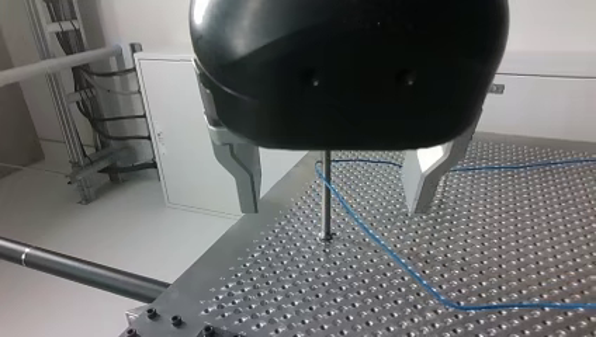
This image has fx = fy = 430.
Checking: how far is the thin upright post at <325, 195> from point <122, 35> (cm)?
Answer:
roughly 183.3 cm
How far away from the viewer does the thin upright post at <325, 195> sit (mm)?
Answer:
526 mm from the camera.
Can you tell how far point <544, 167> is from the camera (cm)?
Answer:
Close to 72.7 cm.
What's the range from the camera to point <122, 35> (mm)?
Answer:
Somewhere near 1988 mm.
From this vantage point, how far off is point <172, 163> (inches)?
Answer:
Depth: 74.7 in.
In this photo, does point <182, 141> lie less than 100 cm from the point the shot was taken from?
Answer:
nope
